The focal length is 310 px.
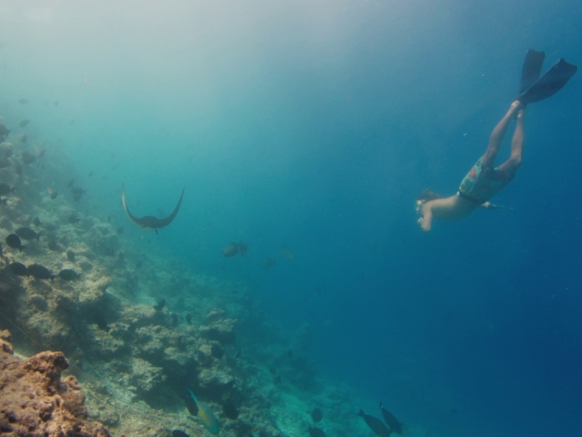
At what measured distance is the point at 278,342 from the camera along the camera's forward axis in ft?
76.9

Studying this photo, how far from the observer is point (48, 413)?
84.5 inches

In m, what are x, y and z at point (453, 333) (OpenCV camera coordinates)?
(31.59, 22.87, 65.18)

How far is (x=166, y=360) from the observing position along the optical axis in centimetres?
838

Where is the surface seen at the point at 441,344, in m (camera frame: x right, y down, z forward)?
(27.20, 23.24, 60.25)

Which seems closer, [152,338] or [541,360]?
[152,338]

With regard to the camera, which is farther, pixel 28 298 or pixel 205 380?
pixel 205 380

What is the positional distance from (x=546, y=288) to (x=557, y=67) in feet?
219

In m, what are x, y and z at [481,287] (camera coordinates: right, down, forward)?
(41.81, 15.52, 73.91)

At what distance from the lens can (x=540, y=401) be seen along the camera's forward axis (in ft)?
181

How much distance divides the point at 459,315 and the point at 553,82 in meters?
77.4

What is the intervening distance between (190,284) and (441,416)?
26.6 metres

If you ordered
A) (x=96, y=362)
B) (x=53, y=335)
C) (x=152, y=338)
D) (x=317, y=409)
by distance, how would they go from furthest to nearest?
(x=317, y=409) → (x=152, y=338) → (x=96, y=362) → (x=53, y=335)

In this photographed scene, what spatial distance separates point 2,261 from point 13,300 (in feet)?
2.86

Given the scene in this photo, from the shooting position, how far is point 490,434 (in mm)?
34316

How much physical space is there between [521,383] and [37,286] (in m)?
74.4

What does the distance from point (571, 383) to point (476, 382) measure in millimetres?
22483

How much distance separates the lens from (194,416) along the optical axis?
7390mm

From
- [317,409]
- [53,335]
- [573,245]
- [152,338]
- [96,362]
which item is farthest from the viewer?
[573,245]

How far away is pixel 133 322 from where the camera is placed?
9189 millimetres

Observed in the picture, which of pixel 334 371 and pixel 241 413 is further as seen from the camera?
pixel 334 371

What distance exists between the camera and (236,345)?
1739 centimetres

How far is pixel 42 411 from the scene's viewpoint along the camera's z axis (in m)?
2.12
